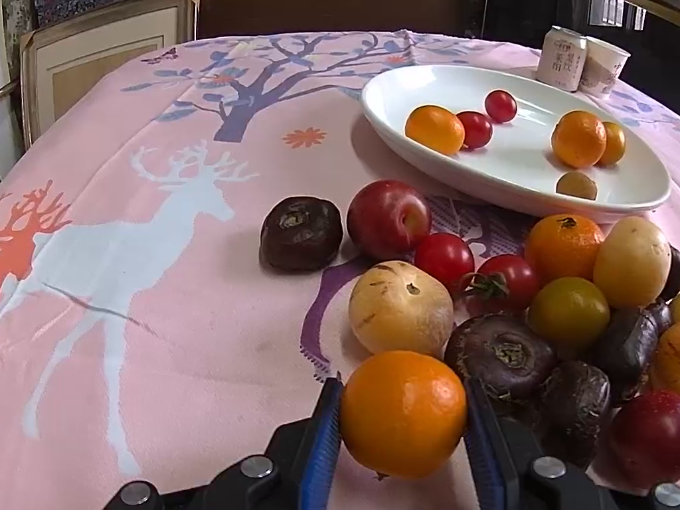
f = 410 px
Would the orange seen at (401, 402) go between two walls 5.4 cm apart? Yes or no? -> Yes
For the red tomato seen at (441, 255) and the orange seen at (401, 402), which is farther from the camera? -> The red tomato is more distant.
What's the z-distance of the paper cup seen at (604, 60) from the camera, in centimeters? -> Its depth is about 46.8 cm.
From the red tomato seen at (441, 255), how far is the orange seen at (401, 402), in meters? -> Around 0.095 m.
